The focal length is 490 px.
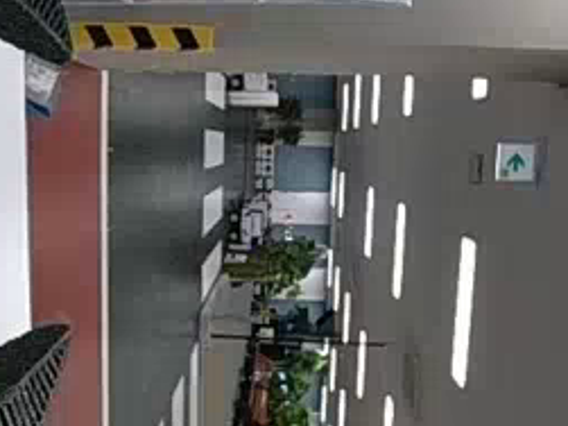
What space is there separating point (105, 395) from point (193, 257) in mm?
2943

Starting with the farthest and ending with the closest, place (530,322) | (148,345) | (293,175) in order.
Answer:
(293,175) → (148,345) → (530,322)

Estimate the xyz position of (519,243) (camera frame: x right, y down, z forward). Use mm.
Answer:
(1574, 203, 3331)

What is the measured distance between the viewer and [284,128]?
12955 millimetres

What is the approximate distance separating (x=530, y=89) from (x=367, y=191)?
6.04m

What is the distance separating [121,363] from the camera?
3.67 metres

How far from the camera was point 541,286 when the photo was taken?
304.2cm

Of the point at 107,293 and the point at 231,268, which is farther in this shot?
the point at 231,268

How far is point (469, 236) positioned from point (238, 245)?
6038mm

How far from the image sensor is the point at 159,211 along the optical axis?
4.57 m

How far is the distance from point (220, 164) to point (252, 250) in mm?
2195

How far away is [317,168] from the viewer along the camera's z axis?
13.09 metres

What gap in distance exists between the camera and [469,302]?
13.616 feet

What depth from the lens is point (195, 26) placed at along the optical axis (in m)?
2.02

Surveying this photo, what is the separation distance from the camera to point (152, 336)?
4503 mm

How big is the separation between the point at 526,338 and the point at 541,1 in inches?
84.32

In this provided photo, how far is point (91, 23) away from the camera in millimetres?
2022

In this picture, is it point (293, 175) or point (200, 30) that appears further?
point (293, 175)

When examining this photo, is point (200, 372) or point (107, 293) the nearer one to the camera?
point (107, 293)

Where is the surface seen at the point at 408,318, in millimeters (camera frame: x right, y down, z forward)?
(1540, 1304, 6191)

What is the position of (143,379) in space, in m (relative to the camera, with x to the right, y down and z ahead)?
(-1.210, 1.431, 4.233)

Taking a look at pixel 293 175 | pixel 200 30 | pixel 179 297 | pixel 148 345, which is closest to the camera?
pixel 200 30

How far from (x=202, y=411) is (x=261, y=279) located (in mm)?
2675
